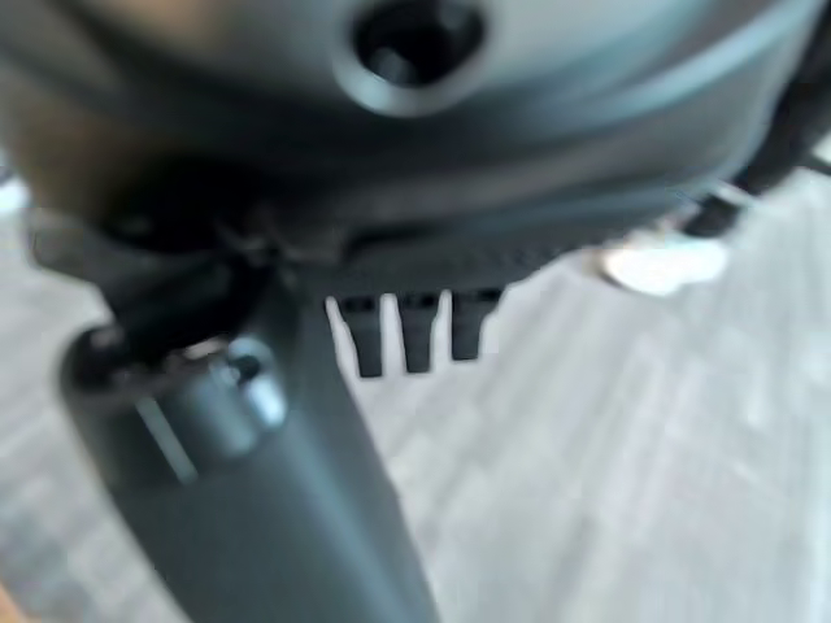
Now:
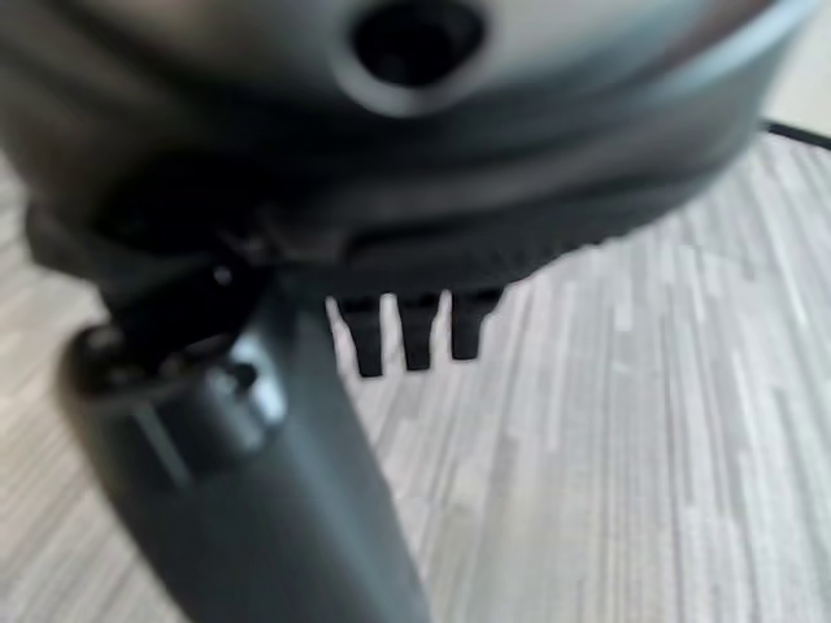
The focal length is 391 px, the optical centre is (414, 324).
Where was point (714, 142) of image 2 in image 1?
on the gripper
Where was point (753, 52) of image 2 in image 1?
on the gripper
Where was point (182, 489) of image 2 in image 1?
on the gripper
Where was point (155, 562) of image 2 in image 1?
on the gripper
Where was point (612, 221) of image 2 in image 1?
on the gripper
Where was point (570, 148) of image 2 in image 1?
on the gripper
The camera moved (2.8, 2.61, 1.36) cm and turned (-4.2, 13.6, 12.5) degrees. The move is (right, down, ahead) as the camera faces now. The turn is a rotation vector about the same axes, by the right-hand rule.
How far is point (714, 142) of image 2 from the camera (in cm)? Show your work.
In image 1: it moves with the camera, so can't triangulate
Estimated depth ≈ 4.9 cm
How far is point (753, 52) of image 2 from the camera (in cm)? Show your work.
In image 1: it moves with the camera, so can't triangulate
Estimated depth ≈ 4.3 cm
